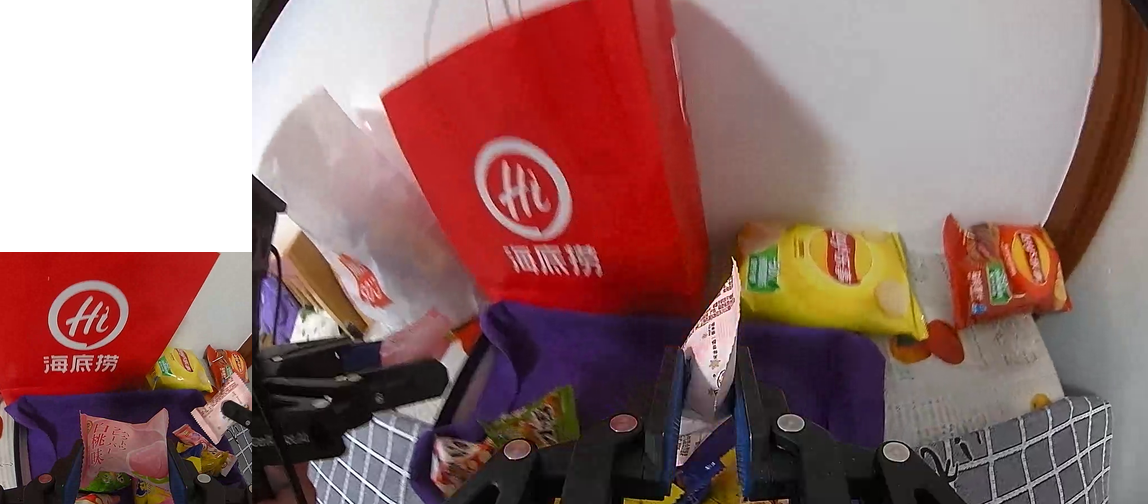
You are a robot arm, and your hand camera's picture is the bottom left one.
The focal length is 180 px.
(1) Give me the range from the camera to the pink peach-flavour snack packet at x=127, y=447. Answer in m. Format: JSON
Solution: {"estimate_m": 0.105}
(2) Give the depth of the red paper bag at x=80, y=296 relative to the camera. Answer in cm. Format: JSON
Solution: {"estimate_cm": 15.4}
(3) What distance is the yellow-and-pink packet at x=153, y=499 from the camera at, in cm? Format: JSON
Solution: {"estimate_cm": 16.3}
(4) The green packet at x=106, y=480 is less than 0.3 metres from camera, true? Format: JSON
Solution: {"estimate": true}
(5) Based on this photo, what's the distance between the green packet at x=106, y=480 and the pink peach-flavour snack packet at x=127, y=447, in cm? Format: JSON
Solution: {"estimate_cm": 9.1}
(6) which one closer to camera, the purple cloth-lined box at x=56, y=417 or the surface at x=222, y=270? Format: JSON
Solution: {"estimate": "purple cloth-lined box at x=56, y=417"}
